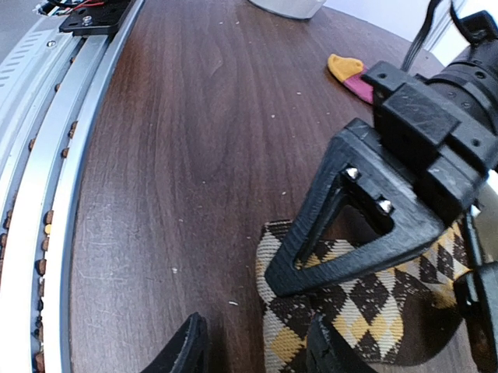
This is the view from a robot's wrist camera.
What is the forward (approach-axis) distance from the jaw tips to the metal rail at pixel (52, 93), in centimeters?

11.4 centimeters.

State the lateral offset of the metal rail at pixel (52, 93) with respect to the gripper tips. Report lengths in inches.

6.4 inches left.

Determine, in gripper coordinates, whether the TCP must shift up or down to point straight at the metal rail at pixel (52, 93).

Up.

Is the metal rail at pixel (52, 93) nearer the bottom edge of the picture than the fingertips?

No.

